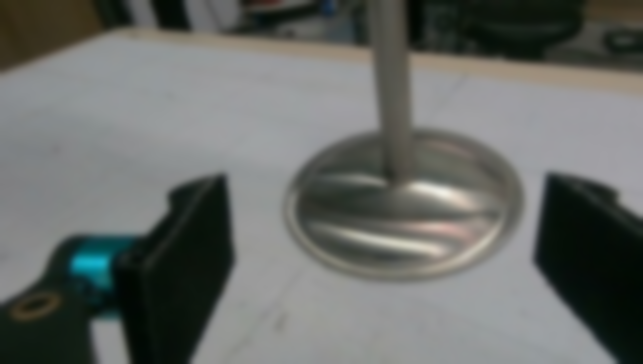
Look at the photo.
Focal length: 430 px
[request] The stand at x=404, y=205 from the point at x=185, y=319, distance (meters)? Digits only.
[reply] 0.18
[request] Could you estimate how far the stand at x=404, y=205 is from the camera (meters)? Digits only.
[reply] 0.24
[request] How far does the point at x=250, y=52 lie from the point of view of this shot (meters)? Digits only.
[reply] 0.53
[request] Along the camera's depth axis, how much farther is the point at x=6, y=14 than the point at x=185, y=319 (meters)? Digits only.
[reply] 1.35
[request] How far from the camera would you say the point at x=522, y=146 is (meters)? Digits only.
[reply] 0.28
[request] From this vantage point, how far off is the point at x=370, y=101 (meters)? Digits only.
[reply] 0.37
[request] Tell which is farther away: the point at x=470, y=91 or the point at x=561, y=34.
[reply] point at x=561, y=34
